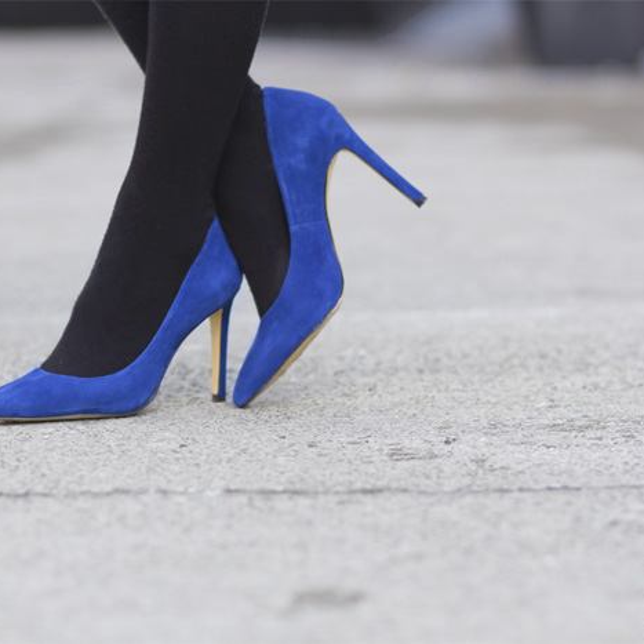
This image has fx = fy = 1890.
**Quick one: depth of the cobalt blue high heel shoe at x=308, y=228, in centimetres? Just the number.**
143.1

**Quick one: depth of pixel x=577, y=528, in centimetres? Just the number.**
119.5

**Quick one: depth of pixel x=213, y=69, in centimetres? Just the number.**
138.5

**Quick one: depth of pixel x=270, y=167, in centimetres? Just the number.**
143.7

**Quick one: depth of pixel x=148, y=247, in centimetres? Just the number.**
141.7

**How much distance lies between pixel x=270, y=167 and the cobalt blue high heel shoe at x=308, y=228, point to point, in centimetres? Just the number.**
5.5

